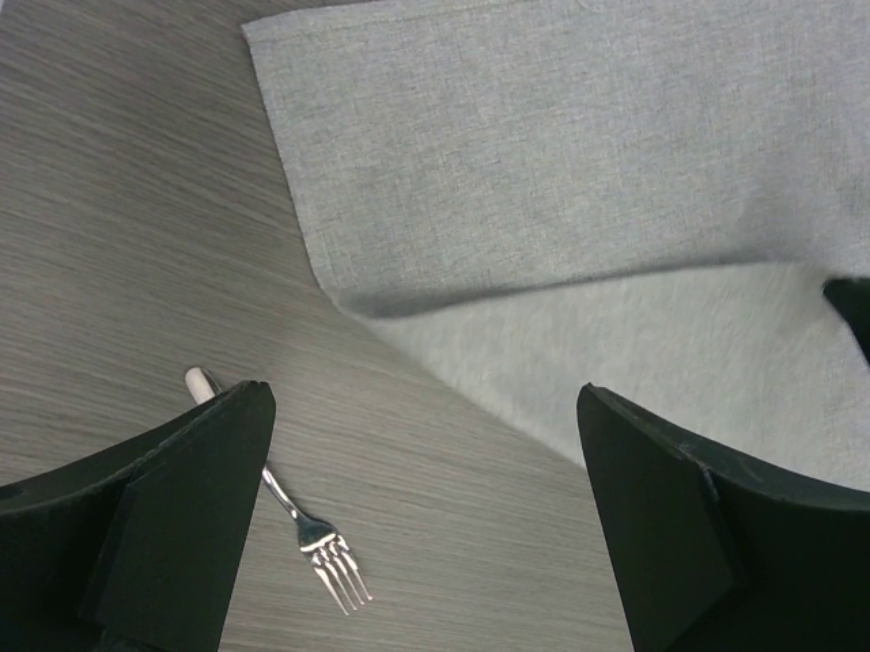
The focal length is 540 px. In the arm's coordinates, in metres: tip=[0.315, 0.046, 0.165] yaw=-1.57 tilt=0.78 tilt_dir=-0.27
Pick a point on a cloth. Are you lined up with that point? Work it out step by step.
Cloth: pixel (558, 196)
Spot straight below the gripper: (358, 326)
Error right in the picture ≈ 0.117 m
Error up in the picture ≈ 0.073 m
Picture right, in the arm's axes = (cos(yaw), sin(yaw)) = (cos(-1.57), sin(-1.57)) = (0.001, -1.000)
Picture up, in the arm's axes = (-sin(yaw), cos(yaw)) = (1.000, 0.001)
Move = error right × picture right + error up × picture up = 0.117 × (0.001, -1.000) + 0.073 × (1.000, 0.001) = (0.073, -0.117) m
Target = tip + move = (0.315, 0.046) + (0.073, -0.117) = (0.388, -0.071) m
Distance to move = √(0.073² + (-0.117)²) = 0.138 m
Lined up (within 0.02 m)? 0.138 ≥ 0.02, so no
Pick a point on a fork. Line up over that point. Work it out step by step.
Fork: pixel (324, 546)
Spot straight below the gripper: (358, 326)
Error right in the picture ≈ -0.022 m
Error up in the picture ≈ -0.130 m
Picture right, in the arm's axes = (cos(yaw), sin(yaw)) = (cos(-1.57), sin(-1.57)) = (0.001, -1.000)
Picture up, in the arm's axes = (-sin(yaw), cos(yaw)) = (1.000, 0.001)
Move = error right × picture right + error up × picture up = -0.022 × (0.001, -1.000) + (-0.130) × (1.000, 0.001) = (-0.130, 0.022) m
Target = tip + move = (0.315, 0.046) + (-0.130, 0.022) = (0.185, 0.068) m
Distance to move = √((-0.130)² + 0.022²) = 0.132 m
Lined up before moving (within 0.02 m)? 0.132 ≥ 0.02, so no
